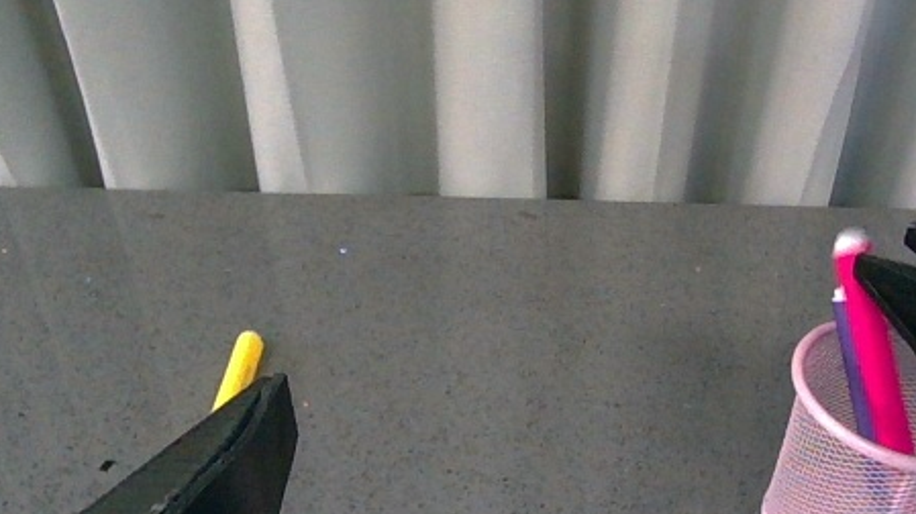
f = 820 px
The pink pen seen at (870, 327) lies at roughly 307 millimetres from the camera.
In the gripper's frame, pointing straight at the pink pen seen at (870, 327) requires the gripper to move down.
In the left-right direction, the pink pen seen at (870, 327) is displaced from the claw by 116 millimetres to the right.
